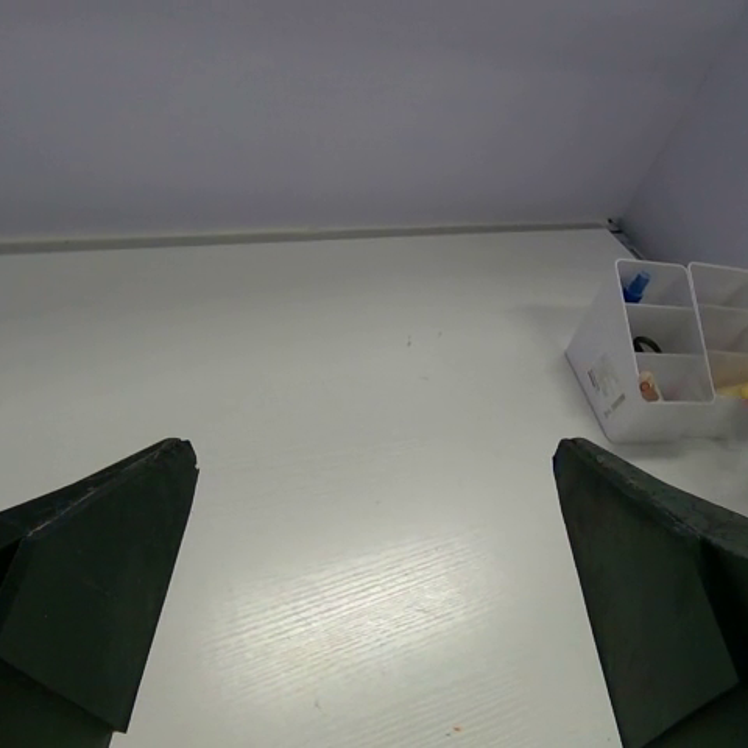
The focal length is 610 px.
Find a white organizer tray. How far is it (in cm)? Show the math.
Position in the image: (698, 310)
Edge pixels: (670, 264), (670, 440)
Apparent span = 440 − 264 = 176 px
Physical span ≈ 19.3 cm
Depth = focal length × physical span / apparent span = 610 × 19.3 / 176 = 66.9 cm
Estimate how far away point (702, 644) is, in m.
0.08
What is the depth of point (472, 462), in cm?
58.4
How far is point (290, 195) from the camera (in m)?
0.75
